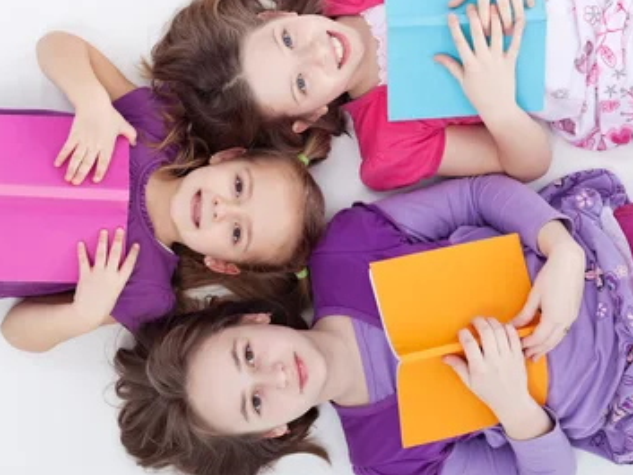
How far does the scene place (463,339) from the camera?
3.64ft

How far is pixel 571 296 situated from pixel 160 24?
703mm

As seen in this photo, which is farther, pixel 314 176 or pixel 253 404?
pixel 314 176

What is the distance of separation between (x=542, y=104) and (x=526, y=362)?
34cm

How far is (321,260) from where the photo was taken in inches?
48.3

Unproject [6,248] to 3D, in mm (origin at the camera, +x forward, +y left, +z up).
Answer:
(1094, 402, -14)

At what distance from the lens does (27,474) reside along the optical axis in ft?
4.14

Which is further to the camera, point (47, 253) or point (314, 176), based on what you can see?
point (314, 176)

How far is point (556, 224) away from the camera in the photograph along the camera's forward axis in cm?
115

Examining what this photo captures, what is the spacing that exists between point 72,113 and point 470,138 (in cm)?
57

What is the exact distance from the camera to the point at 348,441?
1246 mm

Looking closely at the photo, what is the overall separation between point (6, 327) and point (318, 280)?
1.47ft

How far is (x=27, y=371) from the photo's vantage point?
1263 millimetres

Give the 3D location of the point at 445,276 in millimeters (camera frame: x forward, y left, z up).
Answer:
(1128, -166, -51)

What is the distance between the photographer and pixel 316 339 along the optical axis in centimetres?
119

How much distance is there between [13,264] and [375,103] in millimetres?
539

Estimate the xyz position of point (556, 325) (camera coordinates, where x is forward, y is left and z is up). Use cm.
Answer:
(112, -30, -11)

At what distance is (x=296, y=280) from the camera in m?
1.28

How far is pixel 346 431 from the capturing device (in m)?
1.24

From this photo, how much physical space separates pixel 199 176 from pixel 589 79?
559mm
